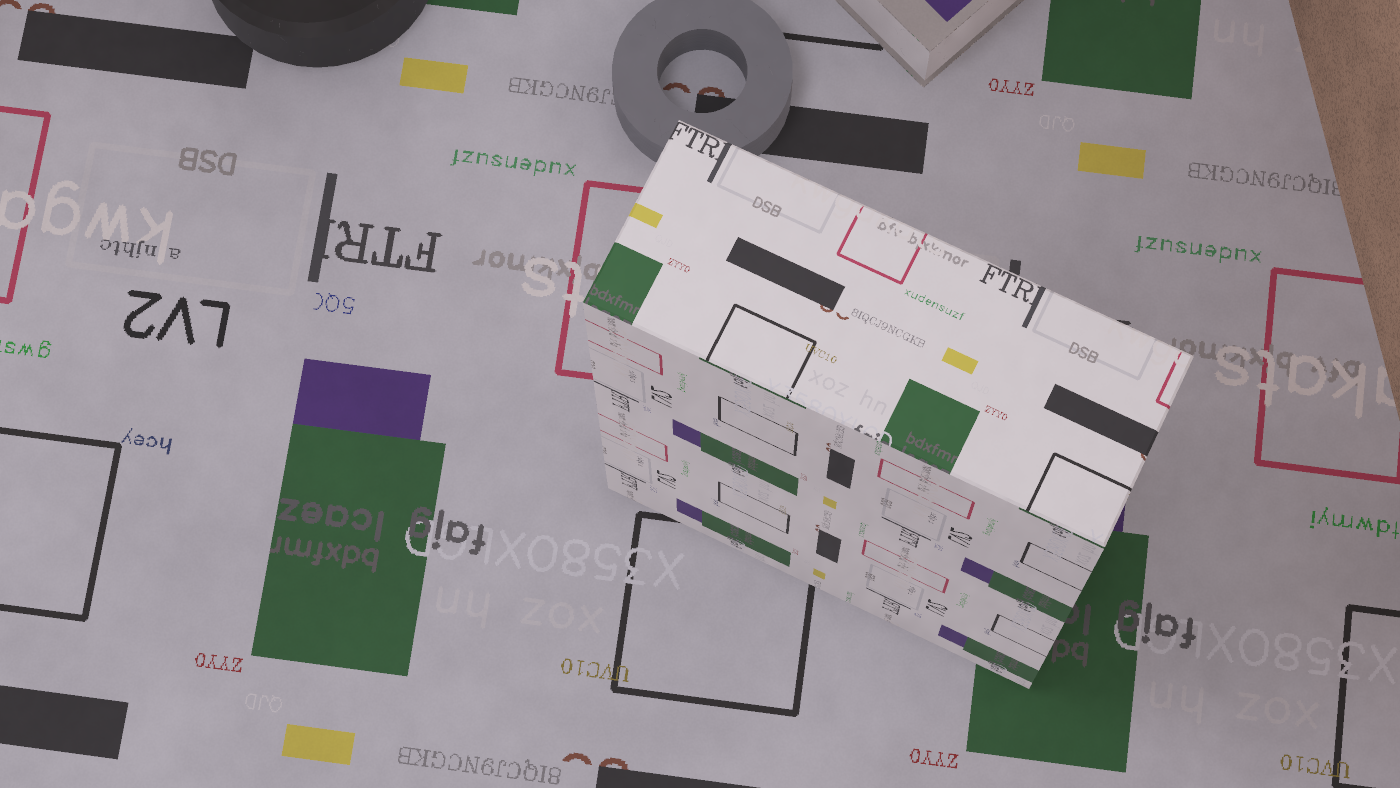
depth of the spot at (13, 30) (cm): 109.6
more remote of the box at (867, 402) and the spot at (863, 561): spot at (863, 561)
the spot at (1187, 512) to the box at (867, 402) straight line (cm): 24.3
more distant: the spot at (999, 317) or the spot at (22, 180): spot at (22, 180)
